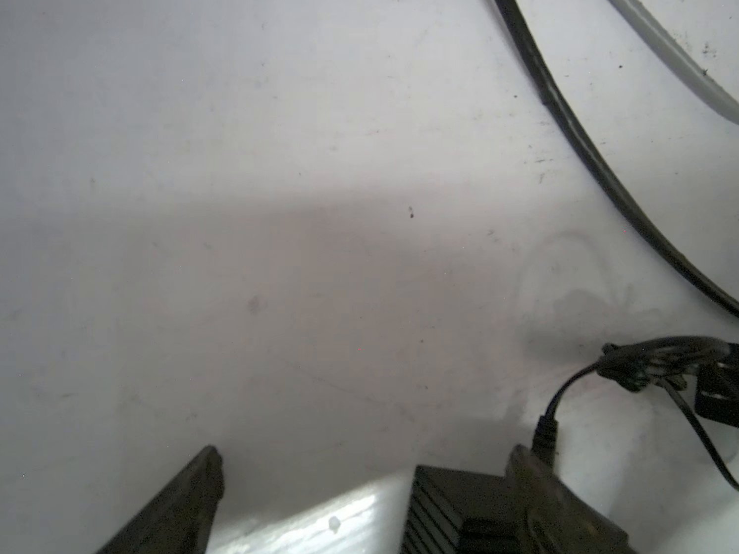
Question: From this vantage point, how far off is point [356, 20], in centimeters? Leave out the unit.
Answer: 11.2

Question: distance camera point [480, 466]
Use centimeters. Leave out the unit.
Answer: 12.7

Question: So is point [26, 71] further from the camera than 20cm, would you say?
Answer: nope

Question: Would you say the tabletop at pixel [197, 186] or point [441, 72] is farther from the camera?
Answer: point [441, 72]

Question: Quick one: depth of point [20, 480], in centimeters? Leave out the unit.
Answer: 8.3

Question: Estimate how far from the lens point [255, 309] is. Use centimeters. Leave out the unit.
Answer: 10.1

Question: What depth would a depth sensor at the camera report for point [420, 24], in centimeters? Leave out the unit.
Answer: 12.1

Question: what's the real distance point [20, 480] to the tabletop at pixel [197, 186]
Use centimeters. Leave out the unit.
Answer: 8.2

